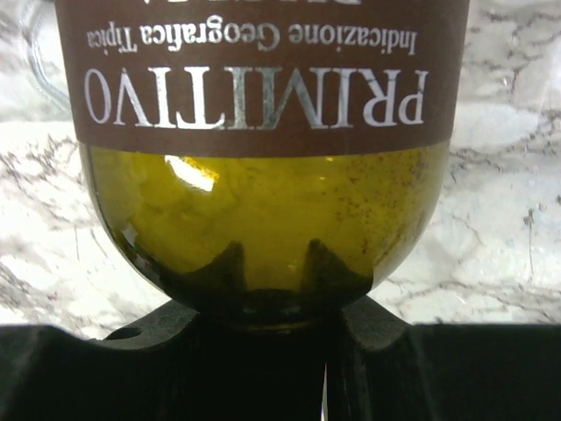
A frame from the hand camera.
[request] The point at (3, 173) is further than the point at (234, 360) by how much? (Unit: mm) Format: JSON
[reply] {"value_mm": 228}
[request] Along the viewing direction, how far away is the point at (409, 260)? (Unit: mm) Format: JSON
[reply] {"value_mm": 230}
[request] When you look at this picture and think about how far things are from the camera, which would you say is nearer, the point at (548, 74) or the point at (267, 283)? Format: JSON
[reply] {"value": "point at (267, 283)"}
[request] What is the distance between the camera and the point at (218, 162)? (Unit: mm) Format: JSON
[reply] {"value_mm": 67}
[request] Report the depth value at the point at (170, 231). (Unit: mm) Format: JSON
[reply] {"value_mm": 74}
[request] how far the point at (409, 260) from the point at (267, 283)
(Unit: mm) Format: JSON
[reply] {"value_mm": 175}
